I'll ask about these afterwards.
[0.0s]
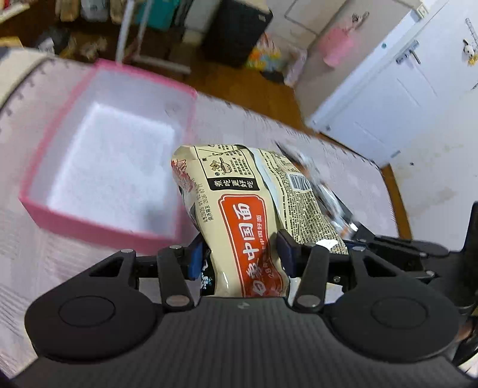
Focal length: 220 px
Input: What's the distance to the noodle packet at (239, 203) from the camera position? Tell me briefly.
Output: Depth: 15 cm.
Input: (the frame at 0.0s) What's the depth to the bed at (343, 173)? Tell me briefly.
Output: I'd say 65 cm.
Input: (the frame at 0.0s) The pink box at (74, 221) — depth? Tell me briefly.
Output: Roughly 20 cm from the viewpoint.
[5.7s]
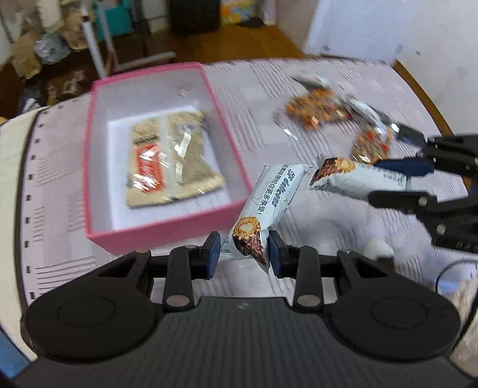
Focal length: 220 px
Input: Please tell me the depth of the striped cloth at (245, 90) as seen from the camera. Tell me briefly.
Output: About 49 cm.
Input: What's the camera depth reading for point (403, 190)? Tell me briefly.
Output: Approximately 16 cm.
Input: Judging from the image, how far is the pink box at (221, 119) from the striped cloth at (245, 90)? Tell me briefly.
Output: Approximately 21 cm.
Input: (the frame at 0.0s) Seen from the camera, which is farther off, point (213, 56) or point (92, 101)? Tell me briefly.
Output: Point (213, 56) is the more distant one.
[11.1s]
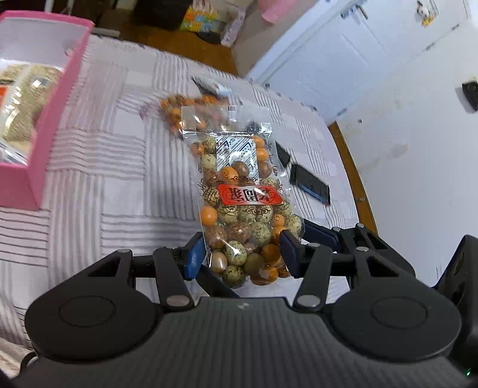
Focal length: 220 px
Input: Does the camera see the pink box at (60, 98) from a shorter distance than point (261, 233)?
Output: No
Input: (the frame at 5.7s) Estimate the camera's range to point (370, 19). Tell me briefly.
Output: Approximately 107 cm.
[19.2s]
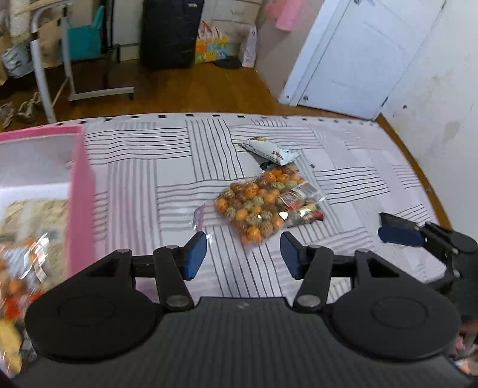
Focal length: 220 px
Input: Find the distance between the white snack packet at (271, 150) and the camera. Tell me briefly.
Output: 34 cm or so.
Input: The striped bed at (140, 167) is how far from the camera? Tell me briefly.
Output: Depth: 32 cm.
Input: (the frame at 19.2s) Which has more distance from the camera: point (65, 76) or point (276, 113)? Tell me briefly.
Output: Point (276, 113), I'd say.
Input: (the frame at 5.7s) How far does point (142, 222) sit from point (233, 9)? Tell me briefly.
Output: About 172 cm, straight-line.
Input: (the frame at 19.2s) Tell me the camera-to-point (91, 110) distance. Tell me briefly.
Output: Roughly 92 cm from the viewpoint.
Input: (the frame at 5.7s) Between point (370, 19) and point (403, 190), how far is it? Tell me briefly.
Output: Around 171 cm, point to point.
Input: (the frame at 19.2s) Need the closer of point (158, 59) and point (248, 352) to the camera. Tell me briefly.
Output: Point (248, 352).
